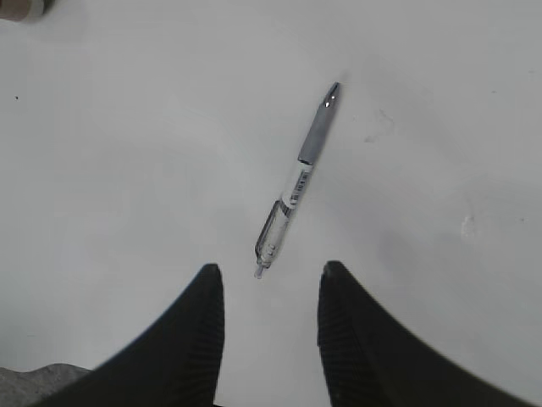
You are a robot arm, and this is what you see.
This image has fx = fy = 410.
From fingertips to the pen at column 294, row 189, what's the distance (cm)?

17.1 centimetres

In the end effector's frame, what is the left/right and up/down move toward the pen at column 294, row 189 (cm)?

right 2.1 centimetres, down 4.8 centimetres

